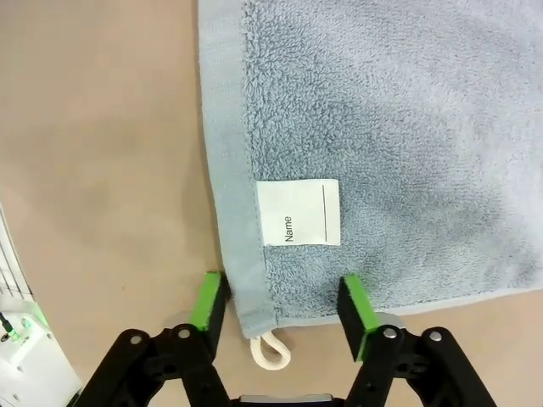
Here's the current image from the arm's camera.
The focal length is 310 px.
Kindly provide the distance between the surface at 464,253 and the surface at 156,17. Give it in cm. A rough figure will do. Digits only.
18

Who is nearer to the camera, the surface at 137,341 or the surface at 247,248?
surface at 137,341

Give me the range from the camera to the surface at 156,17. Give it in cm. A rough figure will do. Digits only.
10

